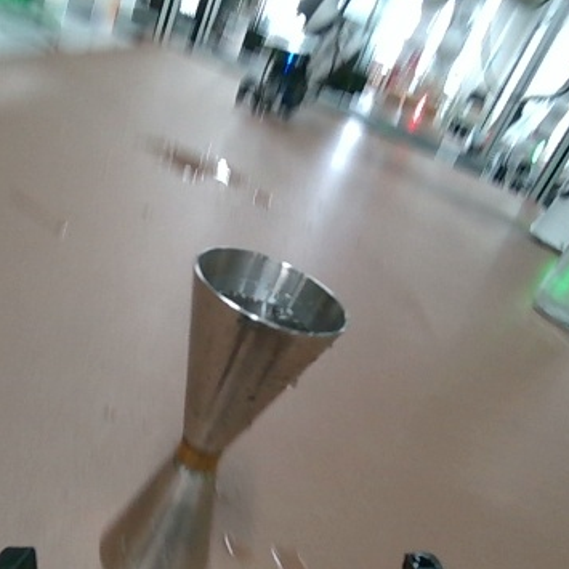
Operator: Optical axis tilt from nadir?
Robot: 69°
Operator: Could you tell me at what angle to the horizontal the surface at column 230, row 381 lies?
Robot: 66°
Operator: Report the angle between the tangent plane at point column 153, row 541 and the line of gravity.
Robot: 89°
